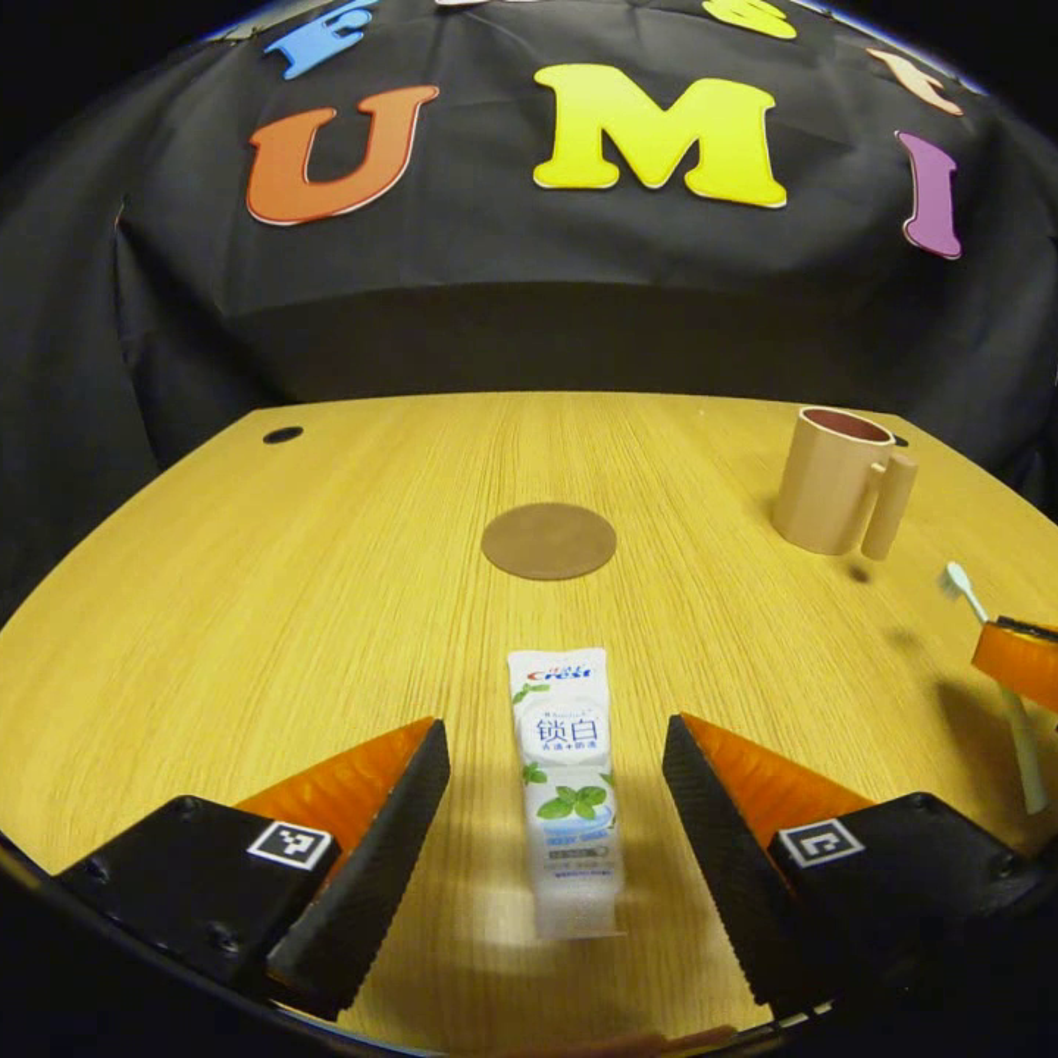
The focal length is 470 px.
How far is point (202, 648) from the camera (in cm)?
21.1
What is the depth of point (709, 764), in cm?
11.1
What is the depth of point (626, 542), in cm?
31.5
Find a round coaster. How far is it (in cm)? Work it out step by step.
Pixel: (548, 542)
Endpoints: (481, 542), (616, 542)
Size in pixels = 616 − 481 = 135 px
True size ≈ 9.0 cm
Depth = focal length × true size / size in pixels = 470 × 9.0 / 135 = 31.3 cm
